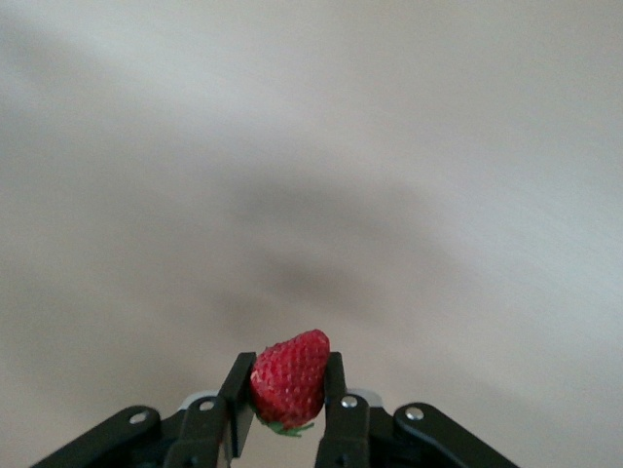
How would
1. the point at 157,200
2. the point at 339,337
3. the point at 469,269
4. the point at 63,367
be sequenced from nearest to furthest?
1. the point at 469,269
2. the point at 339,337
3. the point at 157,200
4. the point at 63,367

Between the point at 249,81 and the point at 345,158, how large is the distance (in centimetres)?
8.8

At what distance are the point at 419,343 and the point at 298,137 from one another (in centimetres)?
15.8

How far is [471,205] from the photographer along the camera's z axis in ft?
0.753

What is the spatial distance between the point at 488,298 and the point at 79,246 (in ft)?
1.040

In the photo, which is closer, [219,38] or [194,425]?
[194,425]

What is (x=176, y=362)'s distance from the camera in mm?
292

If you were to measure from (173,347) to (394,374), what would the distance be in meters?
0.169

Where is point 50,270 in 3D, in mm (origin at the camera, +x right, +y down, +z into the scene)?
(-229, 30, 324)

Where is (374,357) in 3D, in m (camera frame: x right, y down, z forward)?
(0.041, 0.082, 0.253)

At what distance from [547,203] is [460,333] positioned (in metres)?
0.094

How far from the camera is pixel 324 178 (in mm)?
254

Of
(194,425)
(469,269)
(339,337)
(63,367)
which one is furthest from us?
(63,367)

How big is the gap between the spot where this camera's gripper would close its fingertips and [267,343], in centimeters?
11.3

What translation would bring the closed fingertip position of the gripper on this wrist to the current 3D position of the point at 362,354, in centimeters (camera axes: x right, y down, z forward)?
(4.4, 2.1, 9.1)

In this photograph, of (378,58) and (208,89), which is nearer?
(378,58)

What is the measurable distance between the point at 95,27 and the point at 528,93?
0.316m

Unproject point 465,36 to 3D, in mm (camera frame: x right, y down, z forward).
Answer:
(91, -119, 223)

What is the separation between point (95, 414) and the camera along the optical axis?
314 millimetres

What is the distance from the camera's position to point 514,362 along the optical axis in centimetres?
22.9

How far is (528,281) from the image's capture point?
0.735 feet

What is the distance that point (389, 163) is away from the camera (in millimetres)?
241

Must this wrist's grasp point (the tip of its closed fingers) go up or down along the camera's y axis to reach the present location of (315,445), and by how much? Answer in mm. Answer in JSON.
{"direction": "down", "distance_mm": 88}

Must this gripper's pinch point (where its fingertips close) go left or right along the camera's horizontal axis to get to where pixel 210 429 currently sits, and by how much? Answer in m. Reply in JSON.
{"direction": "left", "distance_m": 0.018}

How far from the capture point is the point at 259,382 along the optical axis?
0.440 ft

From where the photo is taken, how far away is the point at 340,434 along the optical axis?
0.098 metres

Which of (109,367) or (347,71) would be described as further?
(109,367)
